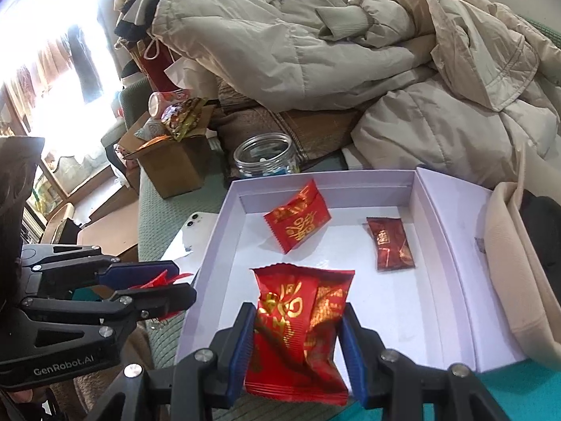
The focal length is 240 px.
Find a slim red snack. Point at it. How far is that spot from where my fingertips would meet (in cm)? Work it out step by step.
Where the fingertips would meet: at (297, 311), depth ≈ 12.9 cm
Slim red snack: at (296, 219), depth ≈ 25.4 cm
Forward = object depth − fingertip depth = 25.4 − 12.9 = 12.5 cm
Right of the fingertips ≈ 0.0 cm
Down from the fingertips ≈ -6.2 cm
Straight-line distance = √(forward² + right² + down²) = √(12.5² + 0.0² + (-6.2)²) = 14.0 cm
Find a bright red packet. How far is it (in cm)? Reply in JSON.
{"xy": [301, 303], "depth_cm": 10.9}
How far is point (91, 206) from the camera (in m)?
1.378
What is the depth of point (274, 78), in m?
0.255
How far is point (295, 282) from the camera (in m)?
0.120
